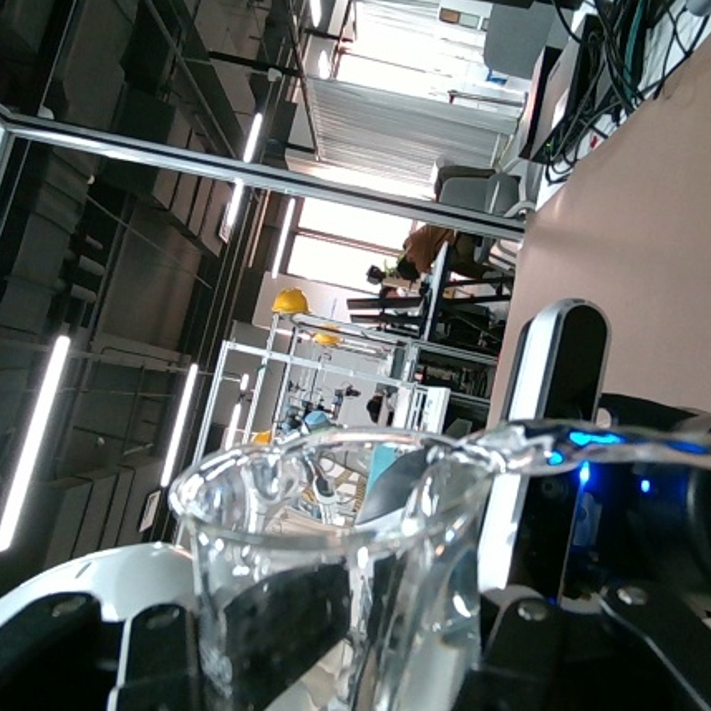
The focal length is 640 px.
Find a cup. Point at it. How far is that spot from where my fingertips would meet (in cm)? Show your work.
Where the fingertips would meet: pixel (365, 549), depth ≈ 16.4 cm
Cup: pixel (335, 570), depth ≈ 10.3 cm
Ahead = object depth − fingertip depth = 10.3 − 16.4 = -6.1 cm
Right of the fingertips ≈ -0.1 cm
Down from the fingertips ≈ -1.9 cm
Straight-line distance = √(ahead² + right² + down²) = √((-6.1)² + (-0.1)² + (-1.9)²) = 6.4 cm
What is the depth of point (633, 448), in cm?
18.4
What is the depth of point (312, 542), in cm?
10.3
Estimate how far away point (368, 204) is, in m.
1.38
